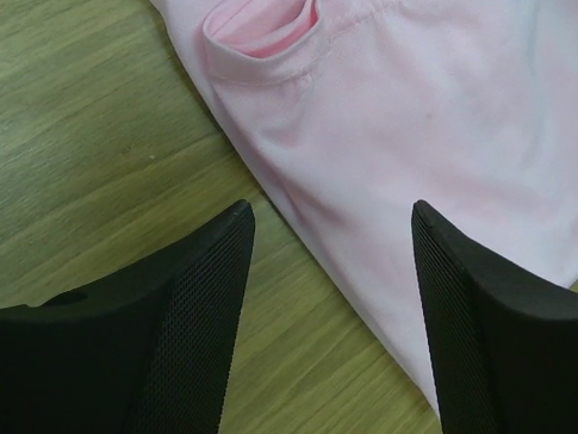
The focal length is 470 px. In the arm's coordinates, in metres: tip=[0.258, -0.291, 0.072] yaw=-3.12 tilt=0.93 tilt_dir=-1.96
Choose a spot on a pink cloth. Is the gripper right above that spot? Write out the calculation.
Pink cloth: pixel (401, 33)
Spot straight below the gripper: (276, 193)
Error right in the picture ~ 0.050 m
Error up in the picture ~ 0.067 m
Picture right, in the arm's axes = (cos(yaw), sin(yaw)) = (cos(-3.12), sin(-3.12)) = (-1.000, -0.022)
Picture up, in the arm's axes = (-sin(yaw), cos(yaw)) = (0.022, -1.000)
Move = error right * picture right + error up * picture up = 0.050 * (-1.000, -0.022) + 0.067 * (0.022, -1.000) = (-0.049, -0.068) m
New position = tip + move = (0.258, -0.291) + (-0.049, -0.068) = (0.209, -0.359) m
Length of the move = sqrt((-0.049)**2 + (-0.068)**2) = 0.084 m
Lined up (within 0.02 m)? 0.084 >= 0.02, so no
